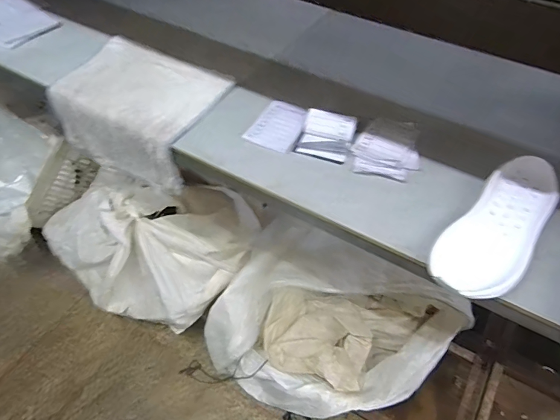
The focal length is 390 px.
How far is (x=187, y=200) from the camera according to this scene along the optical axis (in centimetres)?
135.3

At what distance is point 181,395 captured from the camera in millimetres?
1344

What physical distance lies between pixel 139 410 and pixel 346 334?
73.9cm

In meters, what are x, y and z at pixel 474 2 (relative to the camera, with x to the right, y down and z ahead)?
(0.533, -0.570, 1.052)

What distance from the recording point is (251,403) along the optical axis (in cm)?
129.9

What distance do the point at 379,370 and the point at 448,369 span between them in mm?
320

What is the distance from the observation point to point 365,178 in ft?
2.113

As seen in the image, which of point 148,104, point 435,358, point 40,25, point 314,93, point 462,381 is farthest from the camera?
point 462,381

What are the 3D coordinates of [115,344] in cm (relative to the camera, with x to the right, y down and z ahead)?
(-59.9, 49.1, 145.7)

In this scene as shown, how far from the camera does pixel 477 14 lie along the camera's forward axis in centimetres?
105.8

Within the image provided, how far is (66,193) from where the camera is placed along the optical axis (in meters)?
1.483

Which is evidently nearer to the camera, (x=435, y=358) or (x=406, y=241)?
(x=406, y=241)

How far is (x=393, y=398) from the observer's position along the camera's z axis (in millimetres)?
1135

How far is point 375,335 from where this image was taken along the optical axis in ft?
4.303

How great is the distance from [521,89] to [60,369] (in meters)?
1.681

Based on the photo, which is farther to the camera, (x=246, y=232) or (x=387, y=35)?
(x=246, y=232)

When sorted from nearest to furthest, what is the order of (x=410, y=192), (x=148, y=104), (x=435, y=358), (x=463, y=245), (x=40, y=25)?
(x=463, y=245)
(x=410, y=192)
(x=148, y=104)
(x=40, y=25)
(x=435, y=358)

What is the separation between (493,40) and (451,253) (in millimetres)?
839

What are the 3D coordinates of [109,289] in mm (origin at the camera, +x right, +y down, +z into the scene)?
(-557, 262, 1308)

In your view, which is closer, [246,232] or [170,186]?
[170,186]

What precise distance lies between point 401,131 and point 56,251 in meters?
1.179

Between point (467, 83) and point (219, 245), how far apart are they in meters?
0.885

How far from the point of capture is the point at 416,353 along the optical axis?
1193 millimetres
